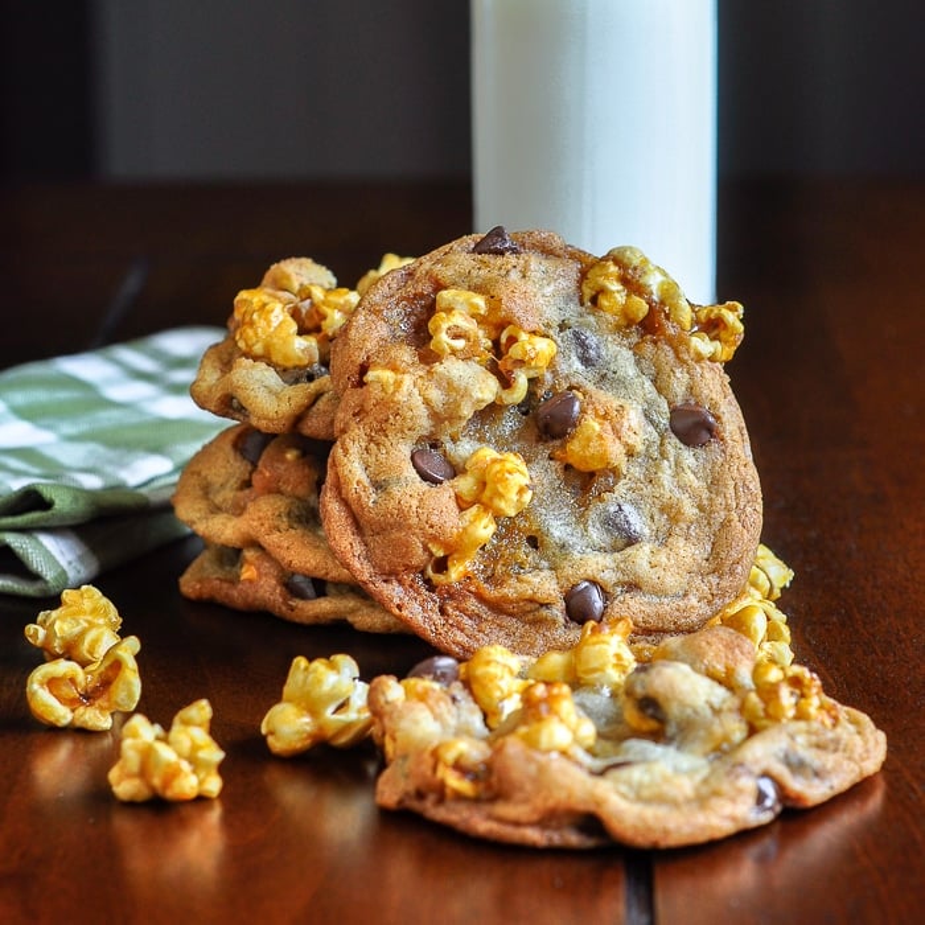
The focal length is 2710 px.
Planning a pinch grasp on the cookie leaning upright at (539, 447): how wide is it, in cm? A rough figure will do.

9

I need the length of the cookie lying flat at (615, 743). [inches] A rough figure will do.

4

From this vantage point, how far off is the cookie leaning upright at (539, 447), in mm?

568

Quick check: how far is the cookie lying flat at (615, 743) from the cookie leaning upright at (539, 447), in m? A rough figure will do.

0.09

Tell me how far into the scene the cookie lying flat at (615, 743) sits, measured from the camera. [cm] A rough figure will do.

49

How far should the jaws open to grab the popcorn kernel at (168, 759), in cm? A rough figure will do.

2

